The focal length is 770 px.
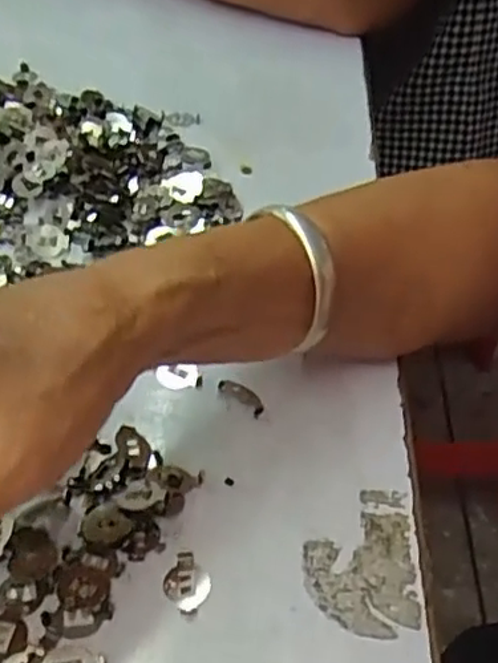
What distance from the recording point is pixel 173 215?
402mm

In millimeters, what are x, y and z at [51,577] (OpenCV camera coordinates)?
(-70, 86, 266)

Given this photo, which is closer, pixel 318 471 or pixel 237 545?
pixel 237 545

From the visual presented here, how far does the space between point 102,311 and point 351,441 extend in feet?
0.453

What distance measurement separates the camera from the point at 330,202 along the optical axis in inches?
12.69

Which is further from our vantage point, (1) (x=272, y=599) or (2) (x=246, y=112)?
(2) (x=246, y=112)

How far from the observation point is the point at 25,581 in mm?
265

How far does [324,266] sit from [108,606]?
146 mm

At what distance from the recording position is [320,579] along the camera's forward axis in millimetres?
270

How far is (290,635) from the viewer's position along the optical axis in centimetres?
25.5

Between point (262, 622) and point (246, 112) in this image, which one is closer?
point (262, 622)

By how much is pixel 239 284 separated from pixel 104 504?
95 millimetres

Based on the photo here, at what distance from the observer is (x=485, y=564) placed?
44.76 inches

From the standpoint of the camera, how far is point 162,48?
1.654 feet

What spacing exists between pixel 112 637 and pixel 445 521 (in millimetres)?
1018

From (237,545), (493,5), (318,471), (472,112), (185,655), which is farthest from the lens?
(472,112)

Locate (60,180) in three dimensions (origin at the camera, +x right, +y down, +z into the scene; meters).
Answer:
(-0.100, -0.080, 0.419)

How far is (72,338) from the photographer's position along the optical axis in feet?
0.689

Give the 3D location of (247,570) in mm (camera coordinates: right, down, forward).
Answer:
(0, 86, 271)

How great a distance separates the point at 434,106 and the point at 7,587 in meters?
0.575

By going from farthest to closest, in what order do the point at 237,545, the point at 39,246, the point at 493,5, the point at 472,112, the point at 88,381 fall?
the point at 472,112 → the point at 493,5 → the point at 39,246 → the point at 237,545 → the point at 88,381

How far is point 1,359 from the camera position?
0.203 meters

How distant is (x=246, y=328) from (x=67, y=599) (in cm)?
11.3
